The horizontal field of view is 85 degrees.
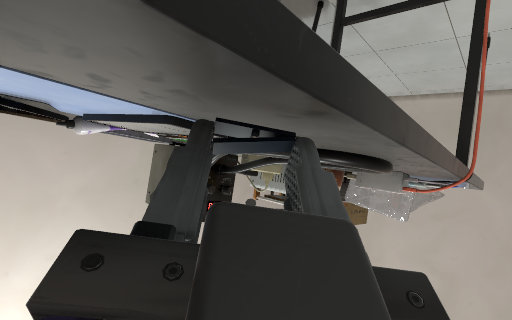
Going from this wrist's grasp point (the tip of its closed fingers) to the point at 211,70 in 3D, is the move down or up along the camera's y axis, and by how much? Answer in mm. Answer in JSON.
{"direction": "up", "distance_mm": 27}

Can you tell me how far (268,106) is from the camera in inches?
5.74

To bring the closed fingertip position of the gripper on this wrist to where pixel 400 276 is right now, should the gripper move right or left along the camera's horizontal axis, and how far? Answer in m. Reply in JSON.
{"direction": "right", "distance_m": 0.042}

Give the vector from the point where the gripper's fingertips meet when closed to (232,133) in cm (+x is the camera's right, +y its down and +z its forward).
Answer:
(-1.0, -0.9, -0.5)

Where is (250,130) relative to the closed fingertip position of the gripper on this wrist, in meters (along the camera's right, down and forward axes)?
(0.000, -0.010, -0.008)

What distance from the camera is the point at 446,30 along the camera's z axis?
4.389 feet

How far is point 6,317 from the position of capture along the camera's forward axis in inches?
44.57

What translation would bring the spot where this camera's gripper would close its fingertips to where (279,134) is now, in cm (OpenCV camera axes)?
(1.5, -0.8, -0.7)

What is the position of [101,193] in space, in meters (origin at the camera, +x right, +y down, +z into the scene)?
(-0.744, 0.161, 1.351)

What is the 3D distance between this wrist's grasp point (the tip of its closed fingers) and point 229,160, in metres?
0.446

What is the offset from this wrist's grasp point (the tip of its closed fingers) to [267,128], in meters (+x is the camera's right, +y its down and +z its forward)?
(0.009, -0.011, -0.007)

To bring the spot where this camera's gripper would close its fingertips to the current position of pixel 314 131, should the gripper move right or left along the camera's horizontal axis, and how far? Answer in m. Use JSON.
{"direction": "right", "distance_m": 0.045}

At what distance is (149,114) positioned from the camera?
23.5cm

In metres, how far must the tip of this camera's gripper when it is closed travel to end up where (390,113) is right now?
0.097

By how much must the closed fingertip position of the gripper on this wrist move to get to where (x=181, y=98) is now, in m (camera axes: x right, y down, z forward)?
(-0.040, -0.029, 0.000)

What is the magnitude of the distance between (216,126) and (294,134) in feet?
0.138

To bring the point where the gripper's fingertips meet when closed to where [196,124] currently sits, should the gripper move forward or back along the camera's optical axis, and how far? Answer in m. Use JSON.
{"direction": "back", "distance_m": 0.018}

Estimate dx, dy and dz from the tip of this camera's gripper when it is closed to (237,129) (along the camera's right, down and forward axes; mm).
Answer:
(-7, -10, -8)
